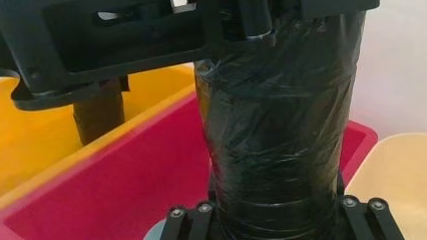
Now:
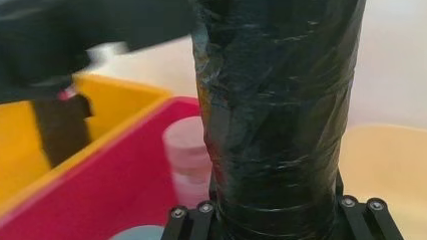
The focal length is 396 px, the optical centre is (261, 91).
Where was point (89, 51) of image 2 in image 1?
moved
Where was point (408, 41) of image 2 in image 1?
out of view
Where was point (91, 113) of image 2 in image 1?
[128, 88]
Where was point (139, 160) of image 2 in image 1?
[172, 142]
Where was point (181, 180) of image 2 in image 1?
hidden
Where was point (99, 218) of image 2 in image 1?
[129, 196]
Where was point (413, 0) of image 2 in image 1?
out of view
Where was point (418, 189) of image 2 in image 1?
out of view
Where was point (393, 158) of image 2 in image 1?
out of view
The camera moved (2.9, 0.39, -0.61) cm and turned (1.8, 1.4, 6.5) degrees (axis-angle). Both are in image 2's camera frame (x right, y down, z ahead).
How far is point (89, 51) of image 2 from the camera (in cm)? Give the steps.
Same point in image 1: it moved, so can't triangulate
Depth ≈ 8.5 cm
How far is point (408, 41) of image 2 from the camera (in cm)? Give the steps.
Same point in image 1: out of view, so can't triangulate
Depth ≈ 35.0 cm
